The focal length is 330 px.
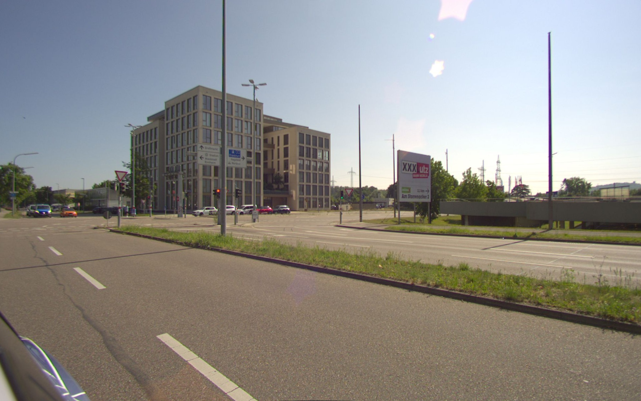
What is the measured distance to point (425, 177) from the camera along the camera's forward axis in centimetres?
3039

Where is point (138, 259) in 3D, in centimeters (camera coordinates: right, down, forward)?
(-516, 168, 969)

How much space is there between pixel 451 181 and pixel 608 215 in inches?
795

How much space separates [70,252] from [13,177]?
53.3 m

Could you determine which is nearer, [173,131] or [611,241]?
[611,241]

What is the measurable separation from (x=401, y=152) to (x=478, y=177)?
98.4 ft

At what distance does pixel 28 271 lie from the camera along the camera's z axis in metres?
8.07

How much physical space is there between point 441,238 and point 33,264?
54.9 feet

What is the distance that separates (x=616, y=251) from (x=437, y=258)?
7.34m

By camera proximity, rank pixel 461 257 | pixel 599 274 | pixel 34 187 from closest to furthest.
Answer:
1. pixel 599 274
2. pixel 461 257
3. pixel 34 187

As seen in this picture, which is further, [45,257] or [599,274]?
[45,257]

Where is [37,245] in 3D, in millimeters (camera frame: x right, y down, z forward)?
(-11627, 1849, 13914)

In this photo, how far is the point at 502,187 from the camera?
6774cm

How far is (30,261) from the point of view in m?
9.53

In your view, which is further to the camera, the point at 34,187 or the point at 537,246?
the point at 34,187

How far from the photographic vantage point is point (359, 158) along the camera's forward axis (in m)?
33.1

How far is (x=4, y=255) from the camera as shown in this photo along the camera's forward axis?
1102cm

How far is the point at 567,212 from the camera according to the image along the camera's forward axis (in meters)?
22.9

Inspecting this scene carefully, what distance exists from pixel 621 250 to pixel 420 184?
18.3 metres

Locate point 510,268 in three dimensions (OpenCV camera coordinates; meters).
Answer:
(4.61, 1.57, 7.85)

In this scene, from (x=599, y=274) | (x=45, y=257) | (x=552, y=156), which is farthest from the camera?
(x=552, y=156)

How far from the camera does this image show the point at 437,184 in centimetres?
4211

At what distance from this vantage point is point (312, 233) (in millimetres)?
21407
